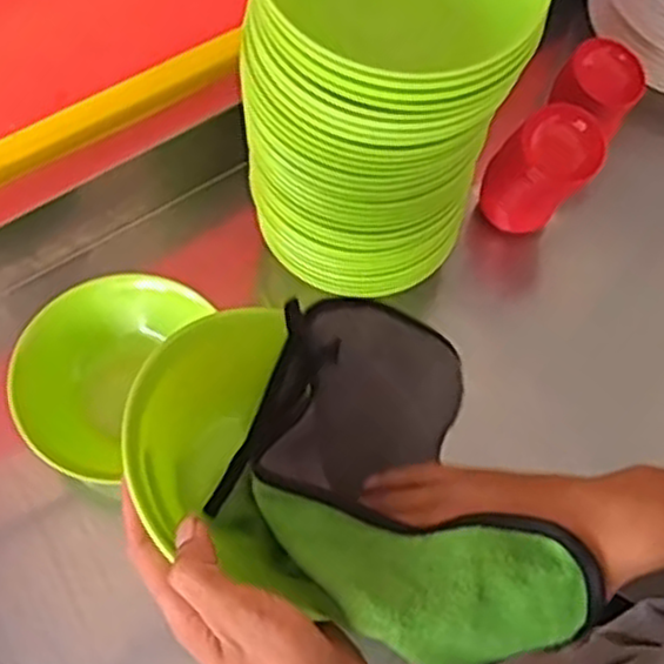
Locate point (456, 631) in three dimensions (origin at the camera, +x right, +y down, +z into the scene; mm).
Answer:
(55, 132, 368)

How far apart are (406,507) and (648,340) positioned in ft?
2.501

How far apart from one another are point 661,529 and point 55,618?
0.462m

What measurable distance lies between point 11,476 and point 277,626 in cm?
41.0

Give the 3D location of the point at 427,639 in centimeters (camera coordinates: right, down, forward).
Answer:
(4.2, 13.6, 36.8)

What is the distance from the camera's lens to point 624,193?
989mm

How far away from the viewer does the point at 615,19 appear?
84.5cm

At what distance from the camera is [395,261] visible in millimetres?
663

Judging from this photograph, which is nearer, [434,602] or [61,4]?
[434,602]

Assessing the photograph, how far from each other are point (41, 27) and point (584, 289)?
73.9cm

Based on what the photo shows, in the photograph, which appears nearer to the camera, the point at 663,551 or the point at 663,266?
the point at 663,551

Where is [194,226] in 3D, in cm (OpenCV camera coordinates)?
(-13.4, -10.3, 81.9)

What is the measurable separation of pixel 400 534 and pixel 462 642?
5.9cm

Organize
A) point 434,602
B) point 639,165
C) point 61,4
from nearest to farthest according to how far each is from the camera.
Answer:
point 434,602, point 61,4, point 639,165

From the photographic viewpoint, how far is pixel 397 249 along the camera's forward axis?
0.645 metres

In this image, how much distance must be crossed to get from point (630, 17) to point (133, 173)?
0.505 m

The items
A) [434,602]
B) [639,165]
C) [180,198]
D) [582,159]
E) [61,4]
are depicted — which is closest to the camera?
[434,602]

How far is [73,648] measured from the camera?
0.628 m

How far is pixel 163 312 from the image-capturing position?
27.12 inches

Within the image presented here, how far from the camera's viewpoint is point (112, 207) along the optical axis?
2.572ft

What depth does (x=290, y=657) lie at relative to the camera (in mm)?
349

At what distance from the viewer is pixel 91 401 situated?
0.659 metres

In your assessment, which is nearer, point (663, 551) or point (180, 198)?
point (663, 551)
